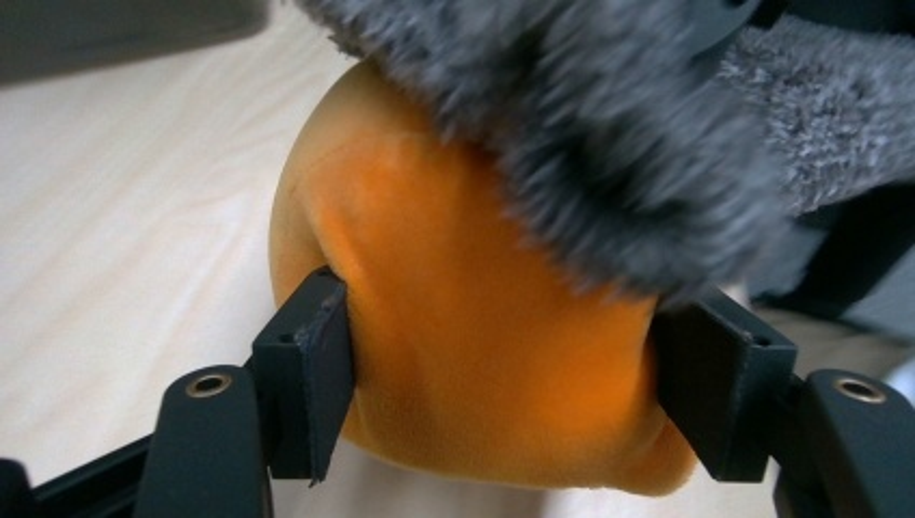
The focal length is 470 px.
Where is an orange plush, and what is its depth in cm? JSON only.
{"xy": [503, 398], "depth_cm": 8.3}
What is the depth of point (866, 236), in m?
0.382
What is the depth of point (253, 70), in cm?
27.9
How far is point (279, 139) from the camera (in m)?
0.244
